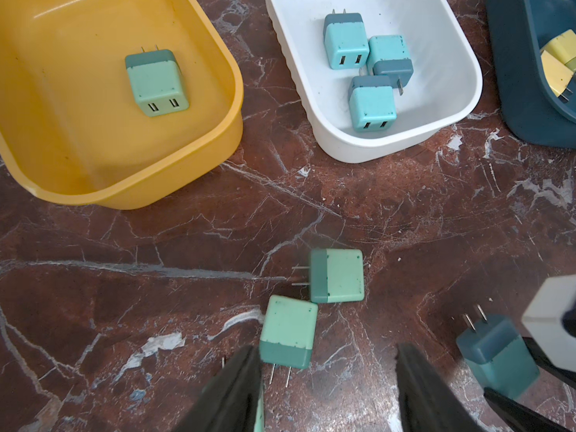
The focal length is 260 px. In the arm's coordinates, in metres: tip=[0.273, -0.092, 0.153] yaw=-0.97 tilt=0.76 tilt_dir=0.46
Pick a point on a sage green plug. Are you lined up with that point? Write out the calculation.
Sage green plug: pixel (286, 341)
Going straight down, the gripper lands at: (307, 321)
Error right in the image ≈ -0.016 m
Error up in the image ≈ -0.013 m
Image right, in the arm's axes = (cos(yaw), sin(yaw)) = (cos(-0.97), sin(-0.97)) = (0.565, -0.825)
Image up, in the arm's axes = (-sin(yaw), cos(yaw)) = (0.825, 0.565)
Move = error right × image right + error up × image up = -0.016 × (0.565, -0.825) + (-0.013) × (0.825, 0.565) = (-0.020, 0.006) m
Goal = tip + move = (0.273, -0.092) + (-0.020, 0.006) = (0.253, -0.086) m
Length of the move = √((-0.020)² + 0.006²) = 0.021 m
Lined up (within 0.02 m)? 0.021 ≥ 0.02, so no
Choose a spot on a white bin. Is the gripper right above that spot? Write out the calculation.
White bin: pixel (403, 5)
Going straight down, the gripper lands at: (307, 321)
Error right in the image ≈ 0.100 m
Error up in the image ≈ 0.311 m
Image right, in the arm's axes = (cos(yaw), sin(yaw)) = (cos(-0.97), sin(-0.97)) = (0.565, -0.825)
Image up, in the arm's axes = (-sin(yaw), cos(yaw)) = (0.825, 0.565)
Move = error right × image right + error up × image up = 0.100 × (0.565, -0.825) + 0.311 × (0.825, 0.565) = (0.313, 0.093) m
Goal = tip + move = (0.273, -0.092) + (0.313, 0.093) = (0.586, 0.001) m
Length of the move = √(0.313² + 0.093²) = 0.327 m
Lined up (within 0.02 m)? 0.327 ≥ 0.02, so no
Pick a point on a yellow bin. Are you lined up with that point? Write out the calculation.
Yellow bin: pixel (46, 36)
Going straight down, the gripper lands at: (307, 321)
Error right in the image ≈ -0.258 m
Error up in the image ≈ 0.245 m
Image right, in the arm's axes = (cos(yaw), sin(yaw)) = (cos(-0.97), sin(-0.97)) = (0.565, -0.825)
Image up, in the arm's axes = (-sin(yaw), cos(yaw)) = (0.825, 0.565)
Move = error right × image right + error up × image up = -0.258 × (0.565, -0.825) + 0.245 × (0.825, 0.565) = (0.056, 0.351) m
Goal = tip + move = (0.273, -0.092) + (0.056, 0.351) = (0.329, 0.259) m
Length of the move = √(0.056² + 0.351²) = 0.355 m
Lined up (within 0.02 m)? 0.355 ≥ 0.02, so no
